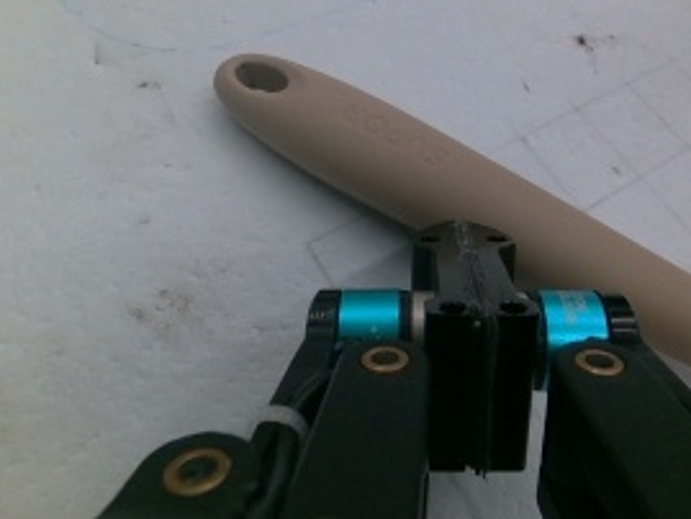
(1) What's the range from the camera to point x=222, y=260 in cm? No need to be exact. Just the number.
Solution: 11
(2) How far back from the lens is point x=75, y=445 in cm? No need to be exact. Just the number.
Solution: 10
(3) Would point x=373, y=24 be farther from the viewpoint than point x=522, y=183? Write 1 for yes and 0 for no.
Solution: 1
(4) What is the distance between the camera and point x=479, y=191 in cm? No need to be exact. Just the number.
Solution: 9
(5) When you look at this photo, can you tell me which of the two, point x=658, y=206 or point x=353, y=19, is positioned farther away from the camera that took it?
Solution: point x=353, y=19
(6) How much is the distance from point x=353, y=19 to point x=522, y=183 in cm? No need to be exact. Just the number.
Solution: 8
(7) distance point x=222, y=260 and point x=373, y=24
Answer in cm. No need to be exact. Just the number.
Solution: 8
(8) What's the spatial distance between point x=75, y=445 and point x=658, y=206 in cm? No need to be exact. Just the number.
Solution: 13
